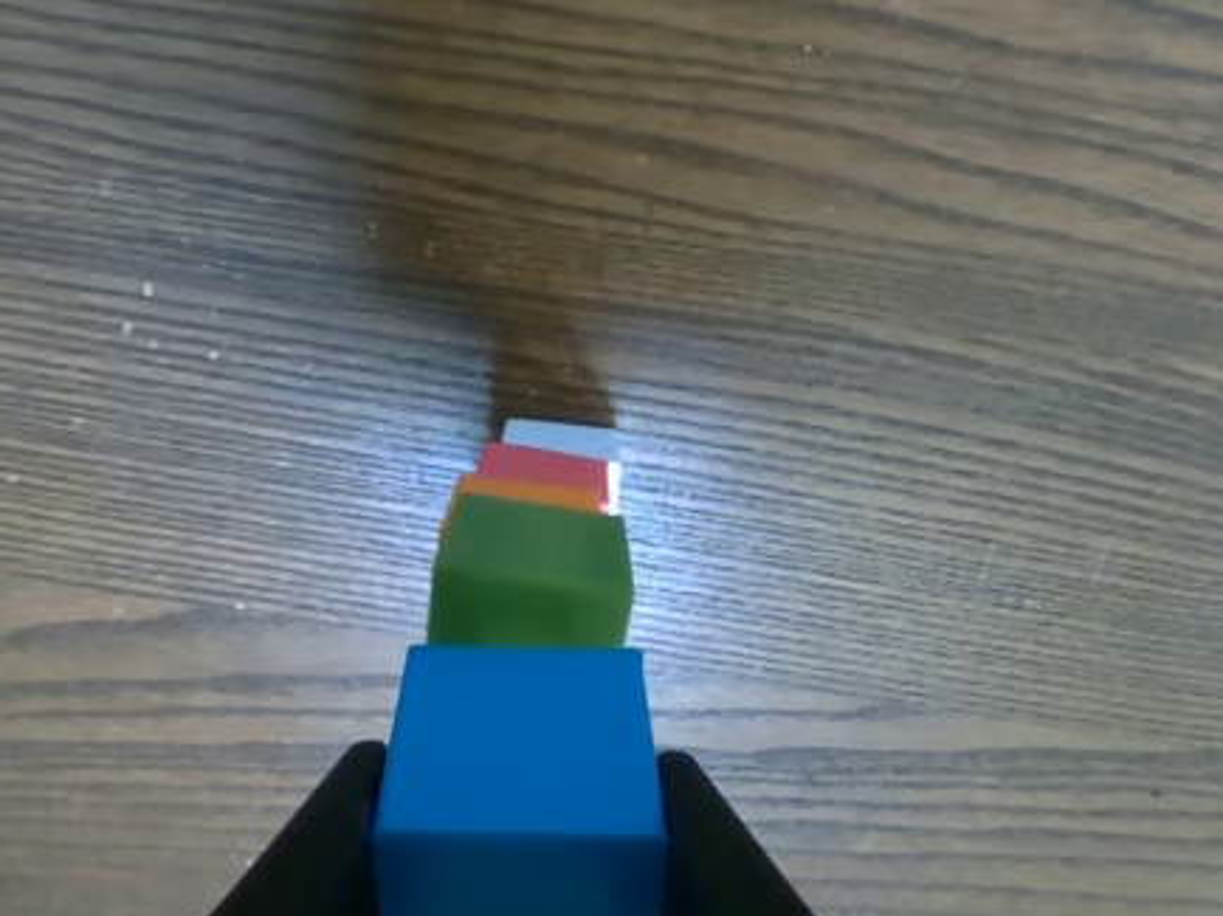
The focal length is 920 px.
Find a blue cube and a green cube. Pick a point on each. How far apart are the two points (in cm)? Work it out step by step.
Blue cube: pixel (522, 844), depth: about 8.1 cm
Green cube: pixel (522, 590), depth: about 13.3 cm
Difference in the image plane: about 1.8 cm
Depth difference = 13.3 - 8.1 = 5.2 cm
Distance = sqrt(difference in the image plane^2 + depth difference^2) = sqrt(1.8^2 + 5.2^2) = 5.5 cm
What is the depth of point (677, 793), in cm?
8.3
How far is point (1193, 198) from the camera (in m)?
0.191
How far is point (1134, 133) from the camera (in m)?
0.188
